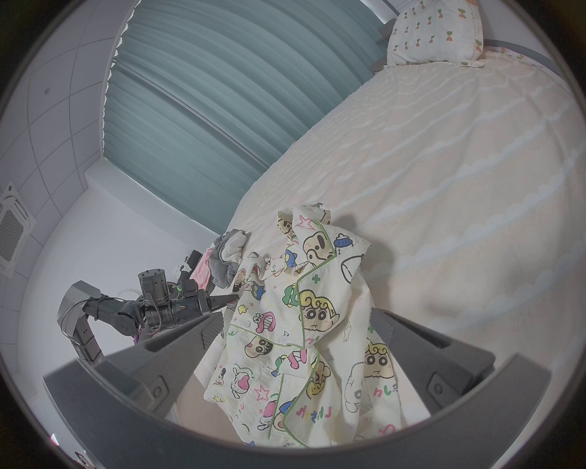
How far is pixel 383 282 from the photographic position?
6.49 inches

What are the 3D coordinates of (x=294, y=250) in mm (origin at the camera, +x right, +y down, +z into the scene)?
(5, 27, 269)

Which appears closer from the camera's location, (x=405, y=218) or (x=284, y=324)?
(x=405, y=218)

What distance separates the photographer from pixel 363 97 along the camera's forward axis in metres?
0.54

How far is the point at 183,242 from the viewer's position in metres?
2.18

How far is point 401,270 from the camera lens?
0.15 metres

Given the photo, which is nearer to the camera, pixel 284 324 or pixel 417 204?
pixel 417 204

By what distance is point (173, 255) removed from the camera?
2210 mm

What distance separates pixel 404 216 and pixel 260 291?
303 mm

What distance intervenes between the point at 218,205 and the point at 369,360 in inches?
93.36

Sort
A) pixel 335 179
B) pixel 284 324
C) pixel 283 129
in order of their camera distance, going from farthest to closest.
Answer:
1. pixel 283 129
2. pixel 335 179
3. pixel 284 324

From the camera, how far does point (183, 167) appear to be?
165.6cm

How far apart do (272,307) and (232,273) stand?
0.31 meters

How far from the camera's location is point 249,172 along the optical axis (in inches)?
65.92

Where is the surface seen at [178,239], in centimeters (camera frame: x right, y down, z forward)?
(-176.9, 7.0, 213.0)

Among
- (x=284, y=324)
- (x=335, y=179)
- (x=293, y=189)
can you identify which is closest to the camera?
(x=284, y=324)

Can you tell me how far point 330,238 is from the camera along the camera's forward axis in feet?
0.53

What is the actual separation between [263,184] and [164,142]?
1.55 metres

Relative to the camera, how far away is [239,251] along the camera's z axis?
1.987 feet

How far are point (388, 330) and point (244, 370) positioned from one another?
25.5 cm

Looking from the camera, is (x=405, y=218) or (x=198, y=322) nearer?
(x=198, y=322)

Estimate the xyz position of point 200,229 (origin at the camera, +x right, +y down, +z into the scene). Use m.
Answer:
(-1.560, -0.084, 2.445)

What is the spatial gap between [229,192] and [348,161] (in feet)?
6.17
